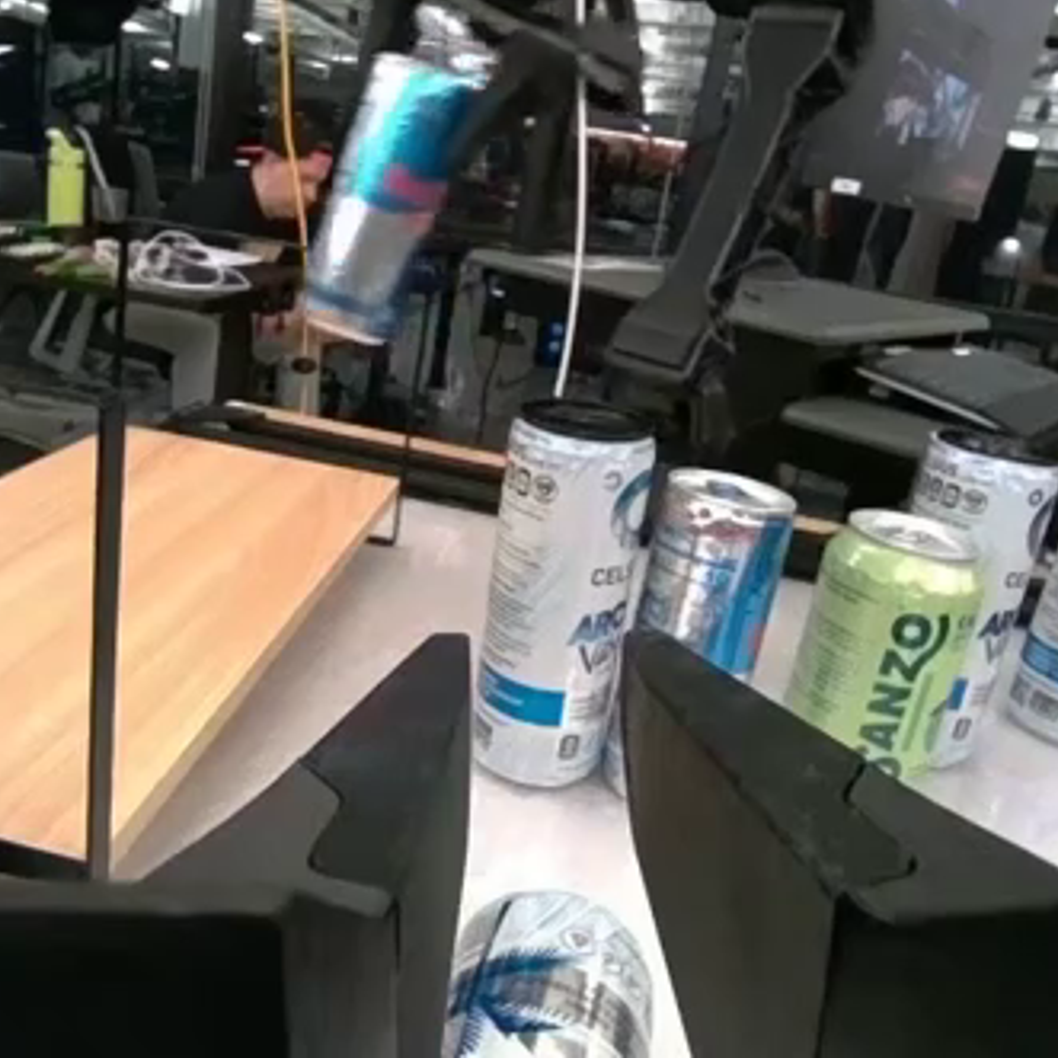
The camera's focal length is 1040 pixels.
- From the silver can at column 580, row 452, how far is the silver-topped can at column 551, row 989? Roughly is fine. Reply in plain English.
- 189 mm or so.
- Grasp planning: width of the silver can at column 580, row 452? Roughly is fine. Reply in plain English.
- 56 mm, roughly.
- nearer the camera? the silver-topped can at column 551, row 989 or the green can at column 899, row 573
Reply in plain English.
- the silver-topped can
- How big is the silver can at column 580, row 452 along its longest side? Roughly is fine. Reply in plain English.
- It measures roughly 157 mm.
